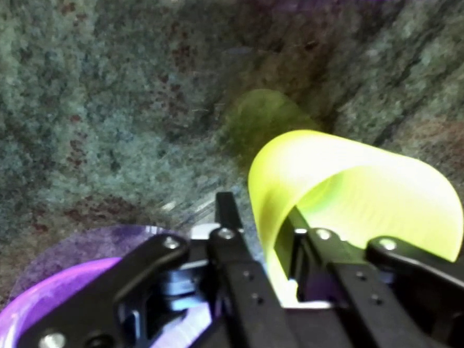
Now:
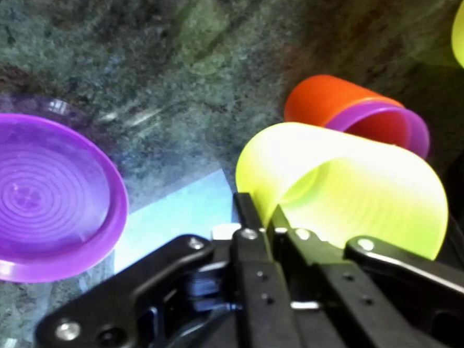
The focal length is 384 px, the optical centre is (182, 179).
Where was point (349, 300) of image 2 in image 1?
on the gripper
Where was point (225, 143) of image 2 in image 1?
hidden
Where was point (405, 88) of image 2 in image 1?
out of view
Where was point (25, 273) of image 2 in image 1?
out of view
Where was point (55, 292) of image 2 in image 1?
out of view
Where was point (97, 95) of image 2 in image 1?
hidden
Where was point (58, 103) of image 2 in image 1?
hidden
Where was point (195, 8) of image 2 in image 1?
[356, 98]
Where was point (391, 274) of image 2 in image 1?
on the gripper
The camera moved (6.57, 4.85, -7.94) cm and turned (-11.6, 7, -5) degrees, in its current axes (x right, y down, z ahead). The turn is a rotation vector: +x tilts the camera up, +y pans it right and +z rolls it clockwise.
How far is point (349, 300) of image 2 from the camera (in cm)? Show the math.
Match in image 1: it moves with the camera, so can't triangulate
Depth by eye ≈ 8.8 cm
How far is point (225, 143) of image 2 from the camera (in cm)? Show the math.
Match in image 1: hidden, so can't triangulate
Depth by eye ≈ 35.6 cm
